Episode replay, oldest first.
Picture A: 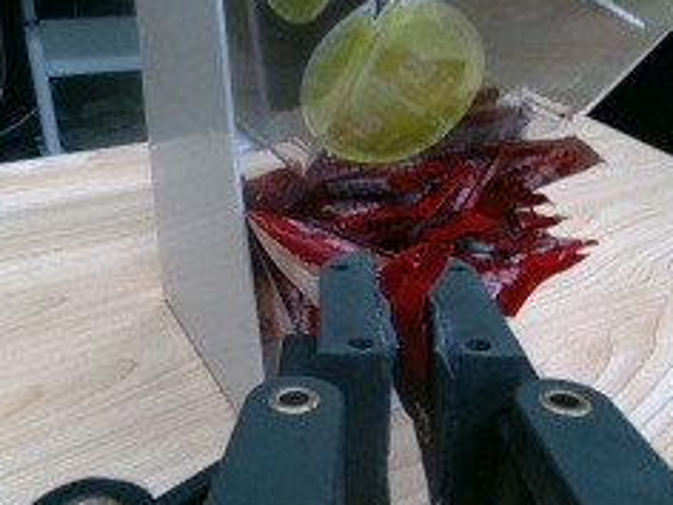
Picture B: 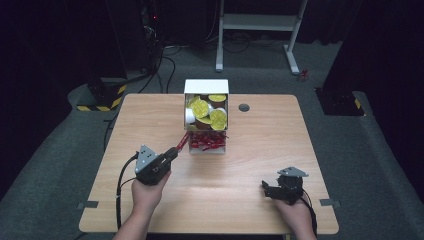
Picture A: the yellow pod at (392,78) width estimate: 5.3 cm
